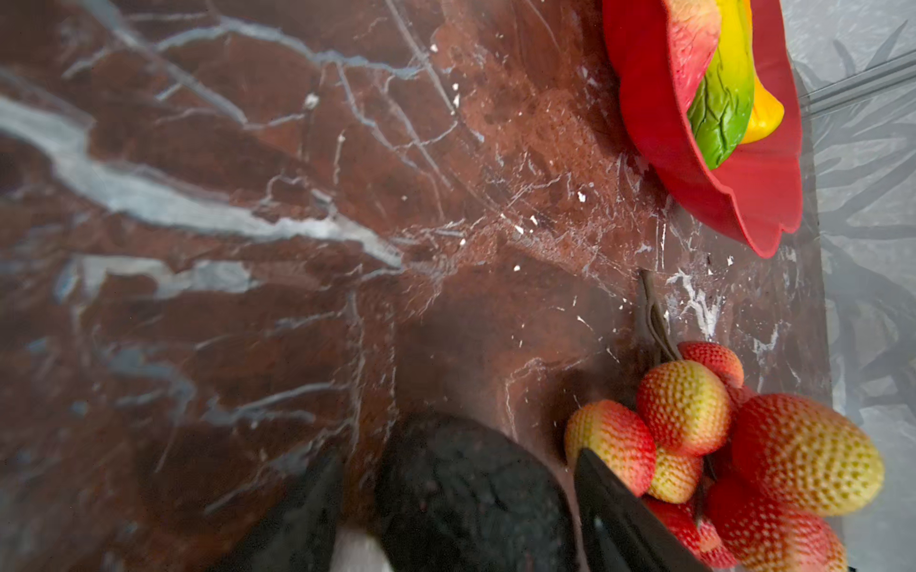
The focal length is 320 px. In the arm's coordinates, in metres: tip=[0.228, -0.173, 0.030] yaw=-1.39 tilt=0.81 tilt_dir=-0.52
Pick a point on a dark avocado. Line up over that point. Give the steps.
Dark avocado: at (471, 494)
Where the gripper would land: (453, 470)
Offset right in the image ≈ -0.007 m (measured parallel to the ground, though from here the point appears right of the landing spot)
Offset up in the image ≈ 0.002 m
Image right, in the arm's axes = (cos(yaw), sin(yaw)) = (cos(-1.39), sin(-1.39)) = (0.180, -0.984)
Image up, in the arm's axes = (-sin(yaw), cos(yaw)) = (0.984, 0.180)
Move = offset right × image right + offset up × image up = -0.007 × (0.180, -0.984) + 0.002 × (0.984, 0.180) = (0.001, 0.007) m
Goal = tip + move = (0.228, -0.173) + (0.001, 0.007) = (0.229, -0.166) m
Length of the move = √(0.001² + 0.007²) = 0.007 m
Lined up before the move (within 0.02 m)? 0.007 < 0.02, so yes
